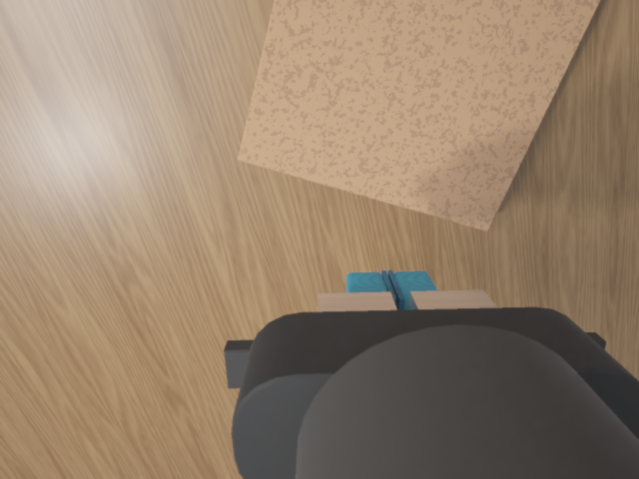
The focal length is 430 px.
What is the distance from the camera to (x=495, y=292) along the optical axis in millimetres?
274

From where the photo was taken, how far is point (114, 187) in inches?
9.38

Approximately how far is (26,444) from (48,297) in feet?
0.430

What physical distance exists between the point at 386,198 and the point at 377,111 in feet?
0.144

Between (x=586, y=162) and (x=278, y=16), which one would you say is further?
(x=586, y=162)

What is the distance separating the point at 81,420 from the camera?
0.998 feet

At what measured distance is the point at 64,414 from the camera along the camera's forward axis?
30.1cm

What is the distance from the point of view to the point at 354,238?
255 mm

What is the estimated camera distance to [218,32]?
0.687ft

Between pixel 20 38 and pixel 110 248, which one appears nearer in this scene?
pixel 20 38

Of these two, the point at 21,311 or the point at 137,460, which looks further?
the point at 137,460

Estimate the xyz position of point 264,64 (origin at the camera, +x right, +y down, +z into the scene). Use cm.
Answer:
(-2.5, -8.0, 19.4)

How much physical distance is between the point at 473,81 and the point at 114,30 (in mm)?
175

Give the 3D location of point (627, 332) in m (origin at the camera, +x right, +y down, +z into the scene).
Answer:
(0.209, 0.063, 0.290)

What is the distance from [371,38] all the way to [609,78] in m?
0.133

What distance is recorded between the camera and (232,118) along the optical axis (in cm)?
22.6

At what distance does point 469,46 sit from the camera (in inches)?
7.64
